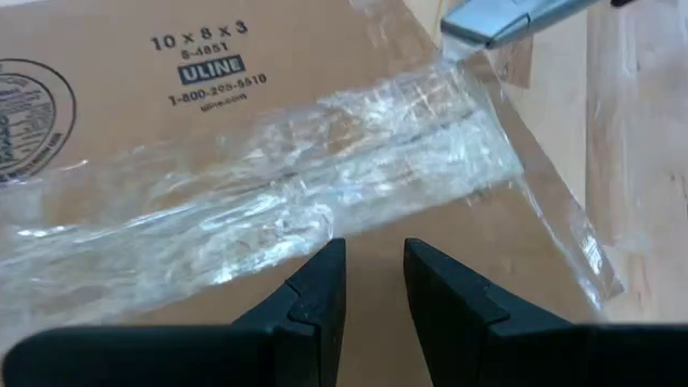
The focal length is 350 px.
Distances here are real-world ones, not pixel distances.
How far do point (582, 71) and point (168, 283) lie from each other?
12.88 inches

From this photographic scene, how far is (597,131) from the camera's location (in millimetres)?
259

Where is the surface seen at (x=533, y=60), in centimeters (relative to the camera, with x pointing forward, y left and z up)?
(27.8, -15.2, 10.7)

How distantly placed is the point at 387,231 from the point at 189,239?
0.059m

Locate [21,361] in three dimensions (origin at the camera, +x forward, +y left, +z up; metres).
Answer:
(0.035, 0.033, -0.017)

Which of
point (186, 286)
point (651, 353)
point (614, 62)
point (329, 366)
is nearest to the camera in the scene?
point (651, 353)

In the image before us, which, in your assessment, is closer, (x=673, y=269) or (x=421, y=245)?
(x=421, y=245)

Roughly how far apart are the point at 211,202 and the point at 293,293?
1.95 inches

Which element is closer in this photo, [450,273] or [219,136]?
[450,273]

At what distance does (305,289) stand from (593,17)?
369 millimetres

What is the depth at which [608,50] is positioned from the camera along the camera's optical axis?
11.48 inches

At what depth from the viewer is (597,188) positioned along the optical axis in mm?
241

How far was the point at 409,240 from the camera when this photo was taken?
0.105 meters

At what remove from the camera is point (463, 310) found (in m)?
0.066

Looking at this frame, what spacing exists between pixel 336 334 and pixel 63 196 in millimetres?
86

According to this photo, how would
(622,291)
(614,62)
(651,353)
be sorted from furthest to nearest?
(614,62), (622,291), (651,353)

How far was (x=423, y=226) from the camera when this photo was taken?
0.113 metres

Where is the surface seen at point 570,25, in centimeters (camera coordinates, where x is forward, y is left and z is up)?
(29.8, -19.4, 14.4)

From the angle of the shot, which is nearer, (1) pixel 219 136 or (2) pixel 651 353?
(2) pixel 651 353

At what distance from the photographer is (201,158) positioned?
10.9 centimetres

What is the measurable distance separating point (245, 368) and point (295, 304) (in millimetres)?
29

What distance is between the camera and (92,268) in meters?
0.095

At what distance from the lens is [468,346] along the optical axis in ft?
0.211
